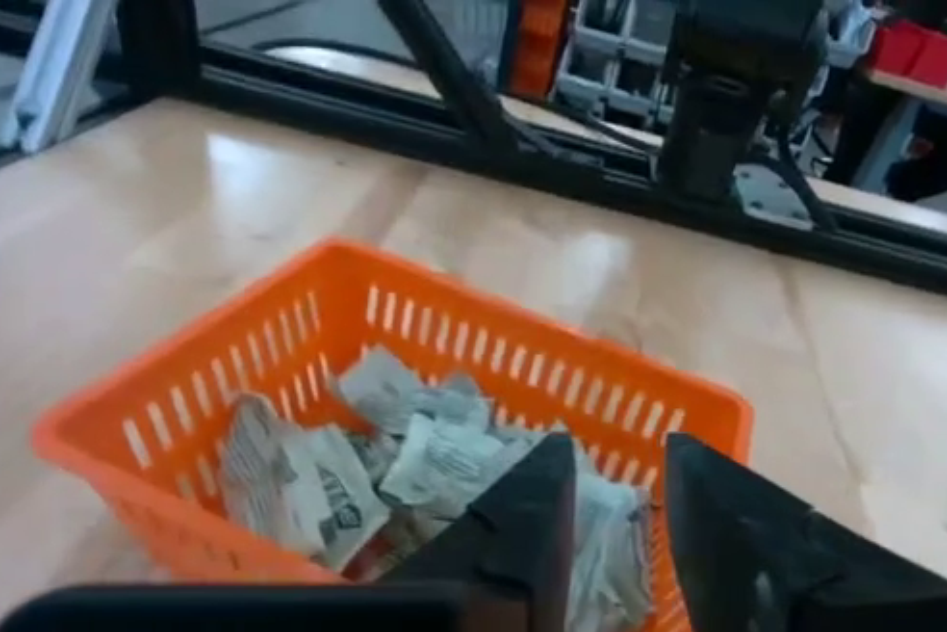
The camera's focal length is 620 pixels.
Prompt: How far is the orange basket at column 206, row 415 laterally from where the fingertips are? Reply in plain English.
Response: The lateral move that lines the hand up with the orange basket at column 206, row 415 is 11 cm to the left.

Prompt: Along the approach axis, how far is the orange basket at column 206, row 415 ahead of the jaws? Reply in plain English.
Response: Along where the gripper points, the separation between its tips and the orange basket at column 206, row 415 is 6 cm.

